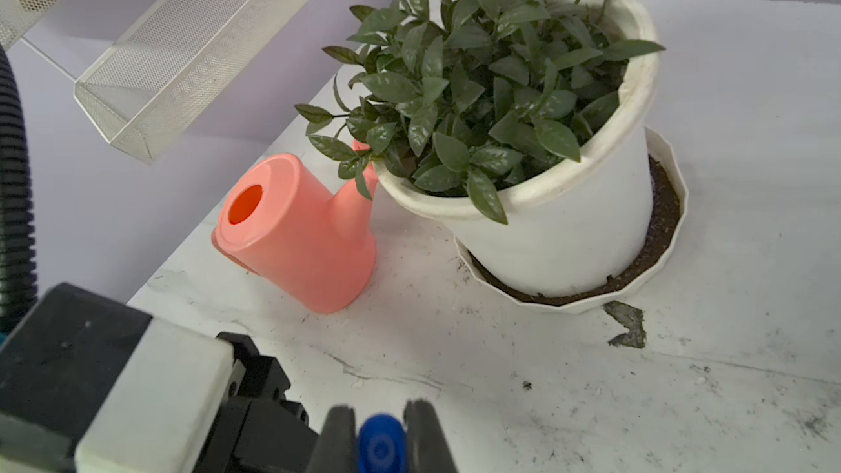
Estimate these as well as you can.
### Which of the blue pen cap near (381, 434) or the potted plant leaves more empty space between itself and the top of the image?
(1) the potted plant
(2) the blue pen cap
2

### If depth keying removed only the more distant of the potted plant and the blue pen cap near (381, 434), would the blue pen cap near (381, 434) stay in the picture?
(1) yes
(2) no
1

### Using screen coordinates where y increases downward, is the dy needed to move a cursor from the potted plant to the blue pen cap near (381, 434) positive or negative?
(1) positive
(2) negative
1

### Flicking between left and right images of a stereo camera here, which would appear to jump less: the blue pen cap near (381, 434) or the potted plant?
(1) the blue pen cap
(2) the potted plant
2

